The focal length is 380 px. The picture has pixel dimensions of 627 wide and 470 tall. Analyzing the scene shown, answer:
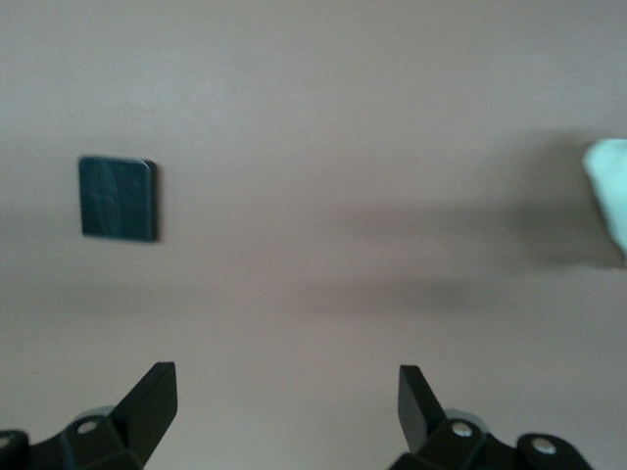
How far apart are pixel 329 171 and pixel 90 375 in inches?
14.03

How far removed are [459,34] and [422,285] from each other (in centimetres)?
23.8

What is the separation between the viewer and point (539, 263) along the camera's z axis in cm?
38.0

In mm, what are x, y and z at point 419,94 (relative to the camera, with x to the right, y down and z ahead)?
(96, -132, 350)

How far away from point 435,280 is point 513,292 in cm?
8.2

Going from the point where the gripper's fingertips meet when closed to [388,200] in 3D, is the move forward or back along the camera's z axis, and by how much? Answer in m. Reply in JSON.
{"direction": "forward", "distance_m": 0.209}

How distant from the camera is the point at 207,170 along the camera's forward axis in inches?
14.71

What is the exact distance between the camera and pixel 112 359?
42.5 cm

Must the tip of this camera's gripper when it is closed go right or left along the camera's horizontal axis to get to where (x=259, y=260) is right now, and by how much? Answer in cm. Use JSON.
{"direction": "left", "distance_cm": 4.8}

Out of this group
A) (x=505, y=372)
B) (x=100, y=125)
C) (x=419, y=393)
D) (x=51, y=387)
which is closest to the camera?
(x=419, y=393)

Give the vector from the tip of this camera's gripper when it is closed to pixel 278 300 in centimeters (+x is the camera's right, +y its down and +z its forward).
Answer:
(-2.9, 0.7, 23.7)

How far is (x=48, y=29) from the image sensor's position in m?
0.350

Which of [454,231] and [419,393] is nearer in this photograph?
[419,393]

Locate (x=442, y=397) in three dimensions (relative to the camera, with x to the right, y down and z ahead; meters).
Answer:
(0.140, 0.178, 0.418)

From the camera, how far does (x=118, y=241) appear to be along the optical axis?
393mm

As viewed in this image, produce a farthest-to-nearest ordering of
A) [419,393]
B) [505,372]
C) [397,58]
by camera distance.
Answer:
[505,372] → [397,58] → [419,393]

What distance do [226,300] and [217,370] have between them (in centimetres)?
8.6

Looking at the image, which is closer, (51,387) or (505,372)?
(505,372)

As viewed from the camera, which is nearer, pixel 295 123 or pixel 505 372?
pixel 295 123

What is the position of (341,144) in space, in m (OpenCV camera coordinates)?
(0.024, -0.088, 0.363)

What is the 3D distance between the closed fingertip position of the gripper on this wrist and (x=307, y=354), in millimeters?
259

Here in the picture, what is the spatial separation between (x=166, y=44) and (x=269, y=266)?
233mm

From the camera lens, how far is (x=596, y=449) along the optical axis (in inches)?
16.63

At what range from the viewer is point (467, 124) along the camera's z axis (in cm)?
35.4

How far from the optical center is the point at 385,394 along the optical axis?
0.420 m

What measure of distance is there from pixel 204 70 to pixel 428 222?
10.23 inches

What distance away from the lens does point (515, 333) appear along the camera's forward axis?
0.397 metres
